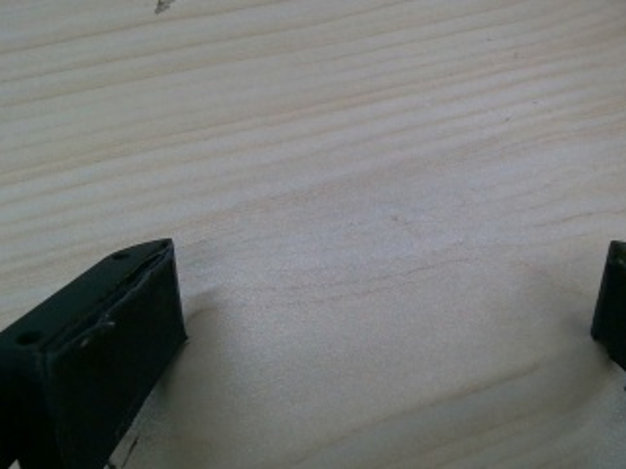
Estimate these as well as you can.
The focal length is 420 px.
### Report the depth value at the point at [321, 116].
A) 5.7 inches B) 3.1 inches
A) 5.7 inches

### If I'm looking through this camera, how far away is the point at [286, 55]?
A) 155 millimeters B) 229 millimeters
A) 155 millimeters

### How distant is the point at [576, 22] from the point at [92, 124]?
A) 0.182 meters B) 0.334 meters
A) 0.182 meters

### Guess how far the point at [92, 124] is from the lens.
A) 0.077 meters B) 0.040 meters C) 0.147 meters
C) 0.147 meters

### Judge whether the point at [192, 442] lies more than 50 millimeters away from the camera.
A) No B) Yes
B) Yes

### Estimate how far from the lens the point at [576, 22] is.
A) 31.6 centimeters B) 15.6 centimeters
B) 15.6 centimeters

